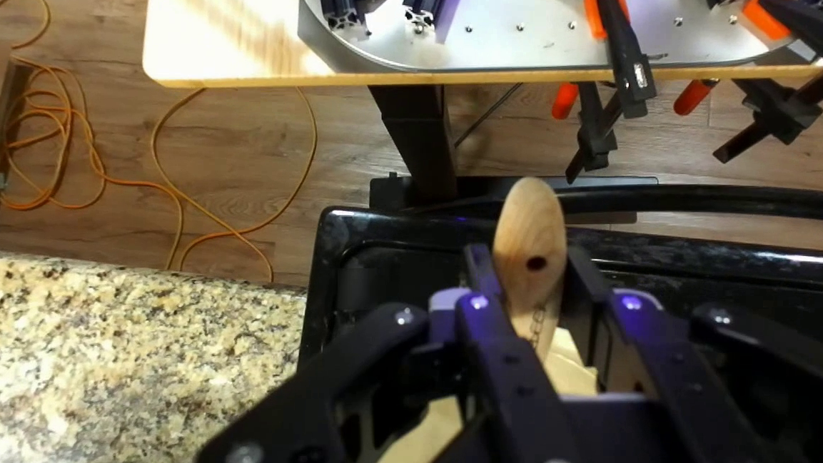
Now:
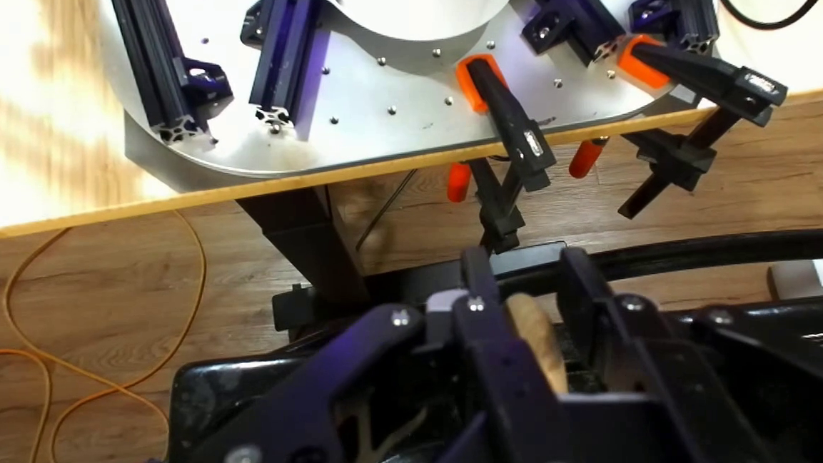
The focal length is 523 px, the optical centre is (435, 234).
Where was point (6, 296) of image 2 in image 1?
[153, 138]
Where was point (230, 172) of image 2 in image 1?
[377, 61]
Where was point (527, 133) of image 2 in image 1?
[637, 66]
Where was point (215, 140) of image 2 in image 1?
[369, 32]
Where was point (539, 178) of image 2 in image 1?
[638, 108]
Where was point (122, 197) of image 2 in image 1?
[292, 69]
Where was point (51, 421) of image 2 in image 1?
[181, 248]
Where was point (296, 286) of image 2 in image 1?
[392, 174]
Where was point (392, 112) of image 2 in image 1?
[520, 28]
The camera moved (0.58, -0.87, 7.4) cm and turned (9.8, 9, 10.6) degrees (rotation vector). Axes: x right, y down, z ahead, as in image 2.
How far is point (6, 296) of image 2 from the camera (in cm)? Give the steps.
Same point in image 1: (153, 138)
Lens distortion: small
Without the rotation = (153, 138) rotated by (-9.8, -9, -10.6) degrees = (33, 289)
Parallax in x = 33 - 6 = 27 px
Pixels from centre = 33 - 435 = -402 px
Depth = (focal length * move right - pixels from centre * move ahead) / parallax = (523 * 0.58 - (-402) * 7.4) / 27 = (303.34 - (-2974.8)) / 27 = 3278.14 / 27 = 121.4 cm
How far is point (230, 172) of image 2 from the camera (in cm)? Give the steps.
Same point in image 1: (377, 61)
Lens distortion: small
Without the rotation = (377, 61) rotated by (-9.8, -9, -10.6) degrees = (273, 172)
Parallax in x = 273 - 230 = 43 px
Pixels from centre = 273 - 435 = -162 px
Depth = (focal length * move right - pixels from centre * move ahead) / parallax = (523 * 0.58 - (-162) * 7.4) / 43 = (303.34 - (-1198.8)) / 43 = 1502.14 / 43 = 34.9 cm
